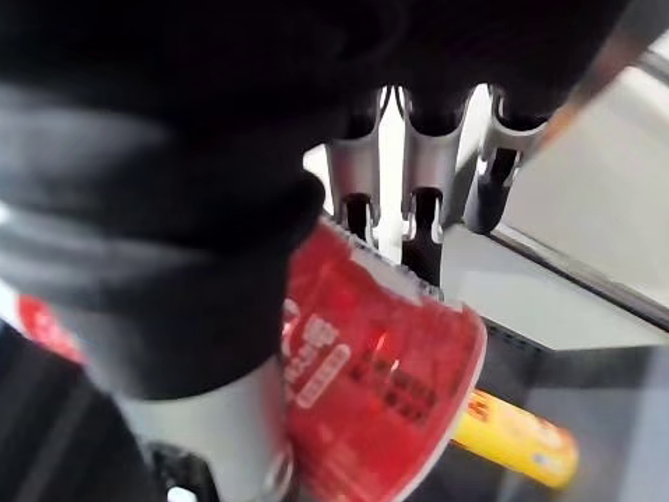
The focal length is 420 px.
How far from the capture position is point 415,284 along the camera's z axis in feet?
0.360

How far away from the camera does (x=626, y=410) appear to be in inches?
17.27

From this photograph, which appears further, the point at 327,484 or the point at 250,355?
the point at 327,484

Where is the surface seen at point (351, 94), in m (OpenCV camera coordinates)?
(0.003, -0.023, 0.064)

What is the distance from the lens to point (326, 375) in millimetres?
94

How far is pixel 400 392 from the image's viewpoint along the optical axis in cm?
9.2

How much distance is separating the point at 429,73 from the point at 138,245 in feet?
0.179

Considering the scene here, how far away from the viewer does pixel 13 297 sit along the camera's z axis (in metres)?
0.106

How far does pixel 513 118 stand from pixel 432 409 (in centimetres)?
8.5

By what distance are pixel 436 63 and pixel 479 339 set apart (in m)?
0.064

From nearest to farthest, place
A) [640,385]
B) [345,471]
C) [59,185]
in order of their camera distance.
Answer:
[59,185], [345,471], [640,385]

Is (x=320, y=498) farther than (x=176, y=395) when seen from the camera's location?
Yes

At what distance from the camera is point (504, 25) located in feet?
0.221

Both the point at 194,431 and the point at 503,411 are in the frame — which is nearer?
the point at 194,431

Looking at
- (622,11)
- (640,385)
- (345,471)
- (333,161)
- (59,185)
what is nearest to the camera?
(59,185)

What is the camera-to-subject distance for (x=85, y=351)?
0.063 meters

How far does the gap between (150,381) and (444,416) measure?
6.2cm

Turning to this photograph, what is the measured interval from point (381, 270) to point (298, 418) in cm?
4.1

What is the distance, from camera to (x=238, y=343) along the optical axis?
0.064 m

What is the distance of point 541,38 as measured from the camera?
0.230 feet

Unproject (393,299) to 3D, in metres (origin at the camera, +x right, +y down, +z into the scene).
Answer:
(0.014, 0.012, 0.102)

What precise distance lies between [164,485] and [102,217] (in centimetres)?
5.1

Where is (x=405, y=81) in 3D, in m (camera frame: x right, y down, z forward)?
(0.013, -0.029, 0.077)
